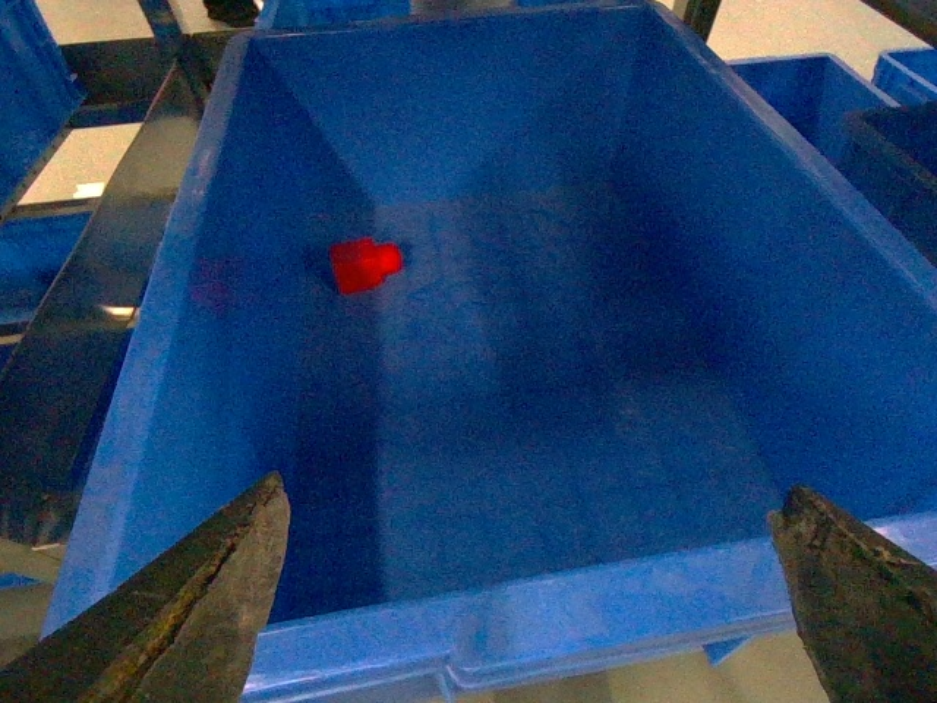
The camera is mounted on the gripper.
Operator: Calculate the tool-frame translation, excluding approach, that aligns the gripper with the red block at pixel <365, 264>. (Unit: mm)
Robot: It's 112 millimeters to the left and 107 millimeters down.
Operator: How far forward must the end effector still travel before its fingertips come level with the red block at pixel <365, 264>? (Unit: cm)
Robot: 39.8 centimeters in the pointing direction.
